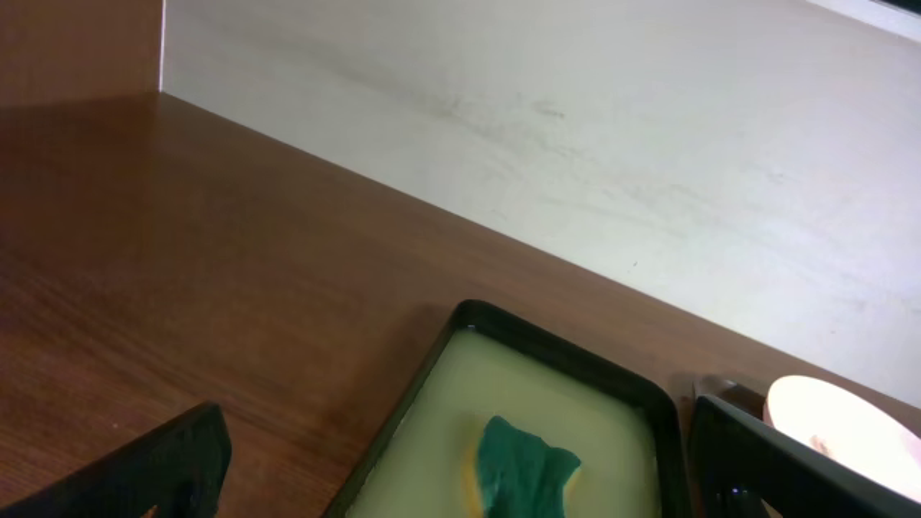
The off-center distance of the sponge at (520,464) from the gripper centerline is 3.7 centimetres to the right.
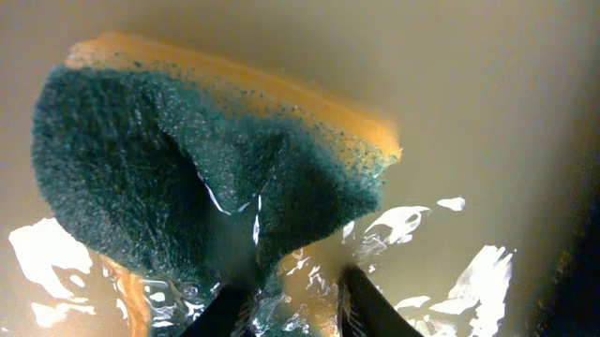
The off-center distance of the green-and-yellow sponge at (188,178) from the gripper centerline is 3.0 centimetres to the left.
